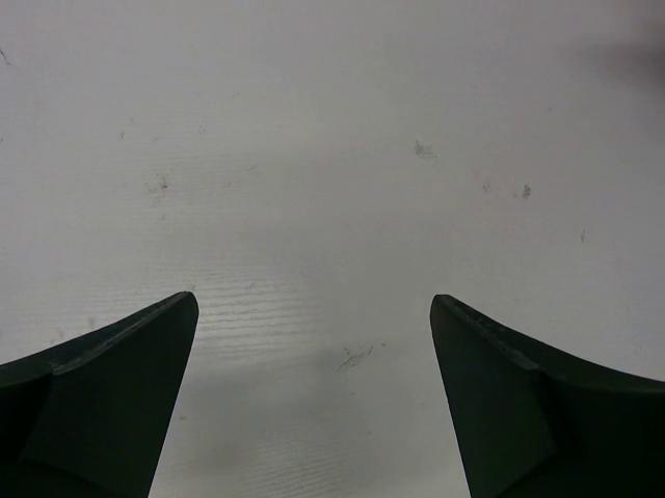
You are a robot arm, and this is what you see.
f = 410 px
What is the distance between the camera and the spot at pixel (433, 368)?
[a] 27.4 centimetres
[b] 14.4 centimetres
[a] 27.4 centimetres
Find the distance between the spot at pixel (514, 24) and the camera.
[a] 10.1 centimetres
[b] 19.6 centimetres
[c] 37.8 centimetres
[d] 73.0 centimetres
[c] 37.8 centimetres
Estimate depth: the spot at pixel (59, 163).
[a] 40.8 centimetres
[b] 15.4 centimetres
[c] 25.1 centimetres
[c] 25.1 centimetres
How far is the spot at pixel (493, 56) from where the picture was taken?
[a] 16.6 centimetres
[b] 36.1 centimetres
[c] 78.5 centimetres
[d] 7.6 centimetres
[b] 36.1 centimetres
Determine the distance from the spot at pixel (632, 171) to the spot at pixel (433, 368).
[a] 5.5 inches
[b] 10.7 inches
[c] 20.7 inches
[b] 10.7 inches
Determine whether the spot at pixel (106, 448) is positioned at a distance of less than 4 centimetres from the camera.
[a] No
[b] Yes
[a] No
